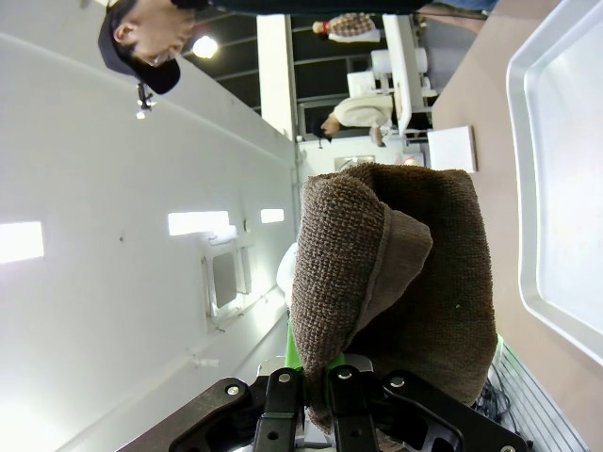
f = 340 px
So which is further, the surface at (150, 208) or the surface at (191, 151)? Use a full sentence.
Comparing the surface at (150, 208) with the surface at (191, 151), the object at greater depth is the surface at (191, 151).
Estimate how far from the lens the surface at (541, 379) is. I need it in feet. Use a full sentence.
The surface at (541, 379) is at a depth of 1.3 ft.
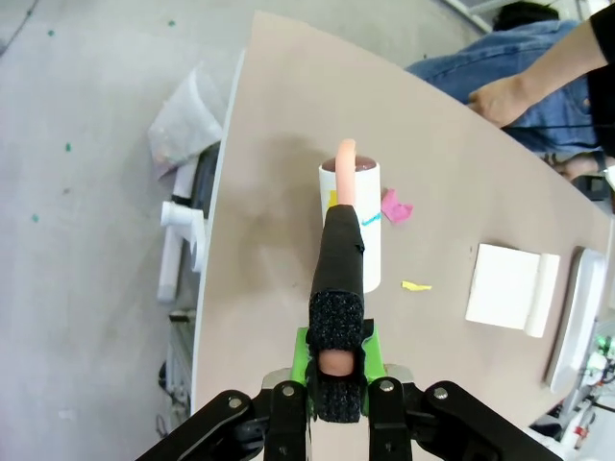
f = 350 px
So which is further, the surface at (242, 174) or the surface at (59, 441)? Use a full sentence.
Comparing the surface at (242, 174) with the surface at (59, 441), the object at greater depth is the surface at (59, 441).
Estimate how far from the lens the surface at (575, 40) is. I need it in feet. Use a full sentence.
The surface at (575, 40) is at a depth of 1.2 ft.
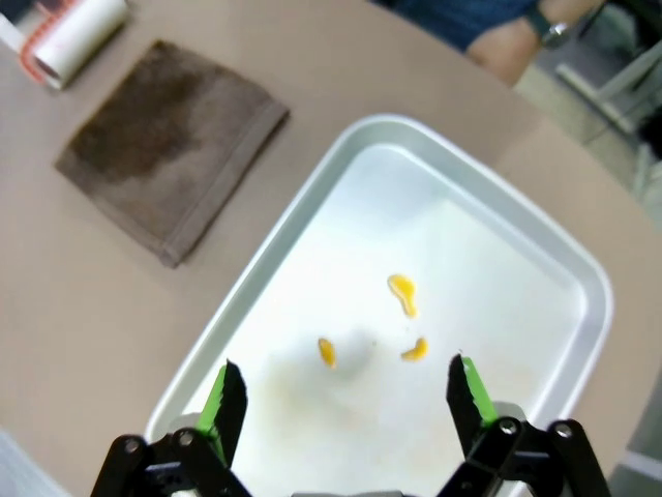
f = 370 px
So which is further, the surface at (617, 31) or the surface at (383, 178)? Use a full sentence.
Comparing the surface at (617, 31) with the surface at (383, 178), the object at greater depth is the surface at (617, 31).
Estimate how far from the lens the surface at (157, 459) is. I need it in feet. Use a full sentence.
The surface at (157, 459) is at a depth of 0.3 ft.
